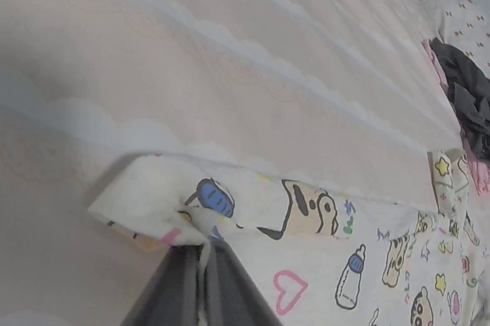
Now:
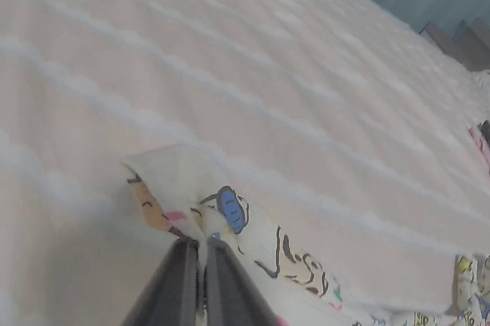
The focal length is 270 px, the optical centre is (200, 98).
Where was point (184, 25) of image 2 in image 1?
out of view
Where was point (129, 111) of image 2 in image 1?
out of view
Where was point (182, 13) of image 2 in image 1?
out of view
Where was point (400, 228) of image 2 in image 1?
[382, 122]
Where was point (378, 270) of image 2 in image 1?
[371, 166]
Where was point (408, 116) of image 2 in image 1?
[374, 13]
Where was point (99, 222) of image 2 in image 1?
[8, 117]
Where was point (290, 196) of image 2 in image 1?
[277, 74]
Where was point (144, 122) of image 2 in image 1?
out of view
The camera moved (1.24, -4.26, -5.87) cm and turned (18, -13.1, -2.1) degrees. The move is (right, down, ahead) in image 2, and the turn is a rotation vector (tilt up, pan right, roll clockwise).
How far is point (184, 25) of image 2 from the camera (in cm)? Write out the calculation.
Match in image 1: out of view, so can't triangulate
Estimated depth: about 31.0 cm
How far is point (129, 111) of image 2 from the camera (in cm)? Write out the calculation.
Match in image 1: out of view, so can't triangulate
Estimated depth: about 20.8 cm
